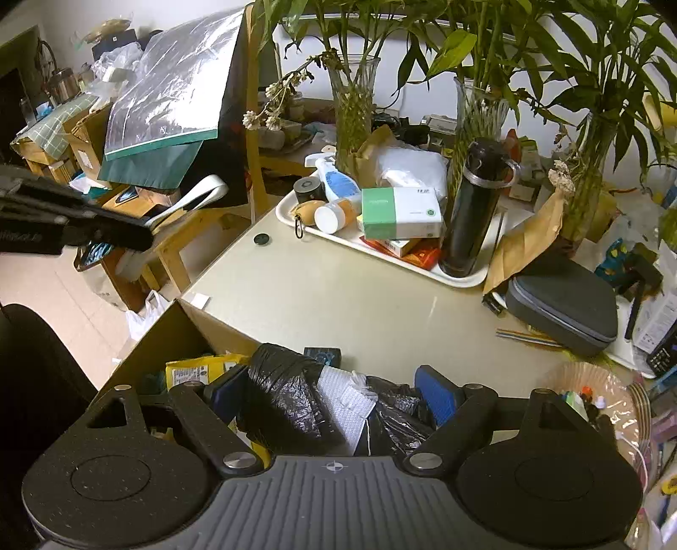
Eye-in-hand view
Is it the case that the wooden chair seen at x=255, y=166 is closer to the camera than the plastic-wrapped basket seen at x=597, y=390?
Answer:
no
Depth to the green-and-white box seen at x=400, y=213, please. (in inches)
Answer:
19.6in
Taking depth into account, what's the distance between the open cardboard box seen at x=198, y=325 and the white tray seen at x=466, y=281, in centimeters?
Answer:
41.4cm
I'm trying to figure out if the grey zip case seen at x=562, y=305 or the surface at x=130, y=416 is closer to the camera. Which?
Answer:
the surface at x=130, y=416
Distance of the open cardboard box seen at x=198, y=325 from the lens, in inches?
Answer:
12.8in
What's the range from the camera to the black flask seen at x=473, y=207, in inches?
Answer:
16.3in
